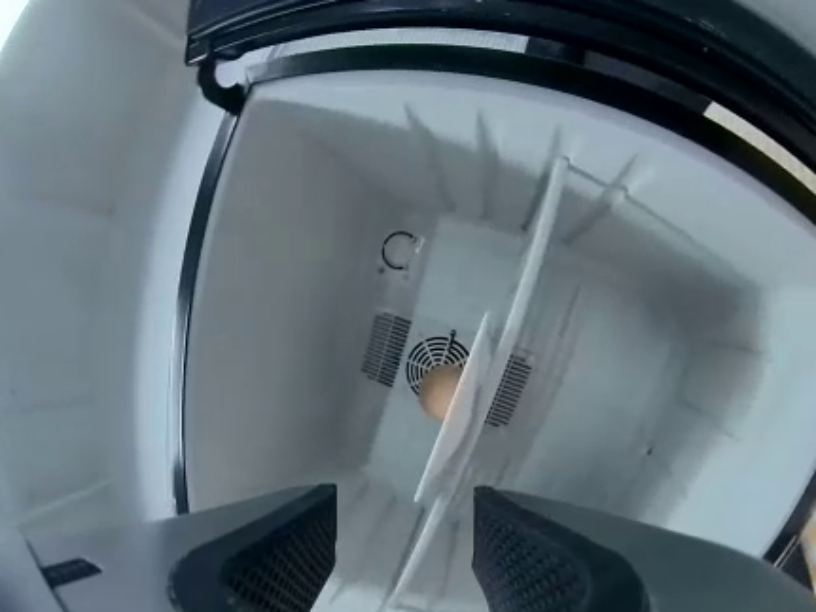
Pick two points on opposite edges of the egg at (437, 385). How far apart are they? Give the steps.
Real size ≈ 3.8 cm
Endpoints: (428, 415), (445, 365)
Size in pixels = sqrt((445 - 428)^2 + (415 - 365)^2) = 53 px
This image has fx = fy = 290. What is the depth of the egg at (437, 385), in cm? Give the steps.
Distance = focal length * real size / size in pixels = 290 * 3.8 / 53 = 20.8 cm
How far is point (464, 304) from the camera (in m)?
0.320
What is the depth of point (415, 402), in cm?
35.2
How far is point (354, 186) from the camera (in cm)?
26.1
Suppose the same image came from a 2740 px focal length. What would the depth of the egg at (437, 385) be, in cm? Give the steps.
Distance = focal length * real size / size in pixels = 2740 * 3.8 / 53 = 196.5 cm
